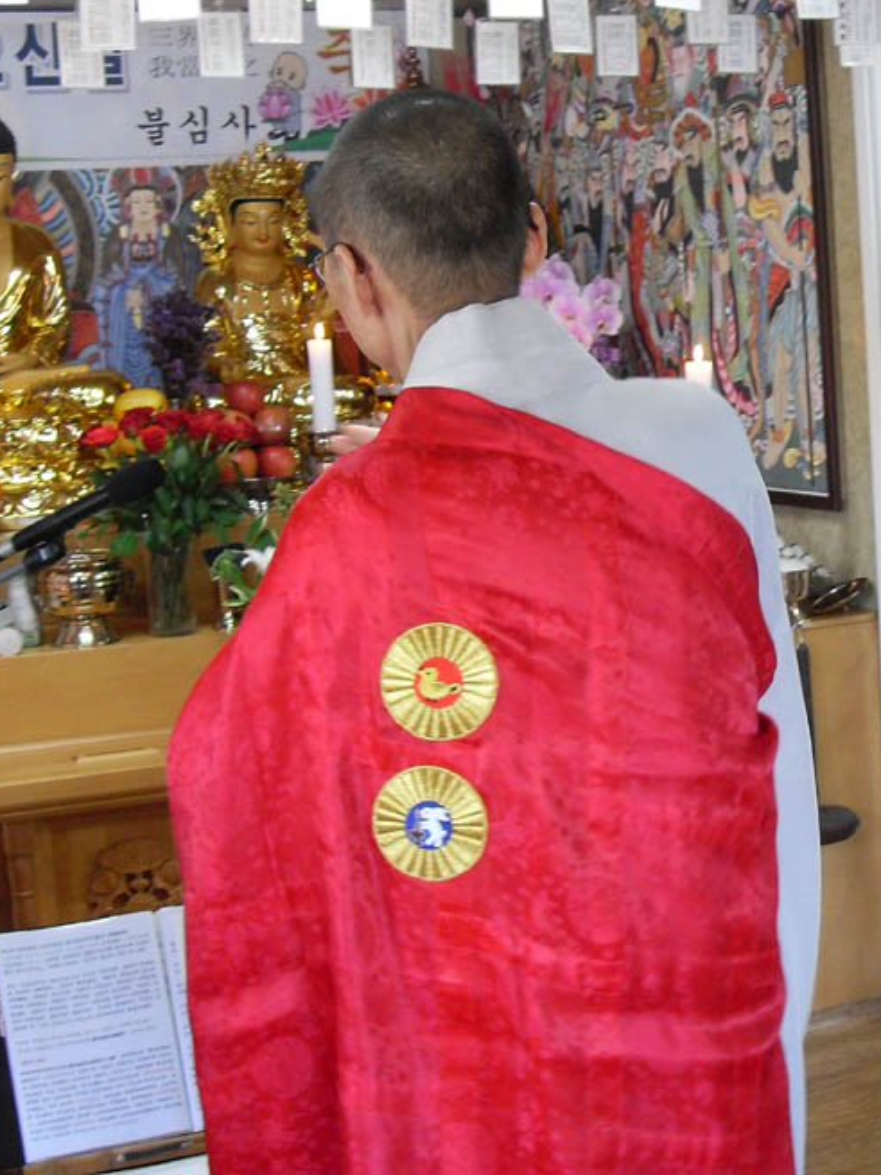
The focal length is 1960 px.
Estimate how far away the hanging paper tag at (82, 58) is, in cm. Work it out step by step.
Edges: (76, 19), (81, 90)
Actual span ≈ 11.8 cm
Span in the image = √((81 − 76)² + (90 − 19)²) = 71 px
Distance from the camera = focal length × actual span / span in the image = 1960 × 11.8 / 71 = 325.7 cm
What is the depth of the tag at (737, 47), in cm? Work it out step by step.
Edges: (737, 13), (737, 74)
Actual span ≈ 11.4 cm
Span in the image = 74 − 13 = 61 px
Distance from the camera = focal length × actual span / span in the image = 1960 × 11.4 / 61 = 366.3 cm
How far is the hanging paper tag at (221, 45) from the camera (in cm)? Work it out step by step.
Edges: (221, 11), (221, 79)
Actual span ≈ 13.4 cm
Span in the image = 79 − 11 = 68 px
Distance from the camera = focal length × actual span / span in the image = 1960 × 13.4 / 68 = 386.2 cm
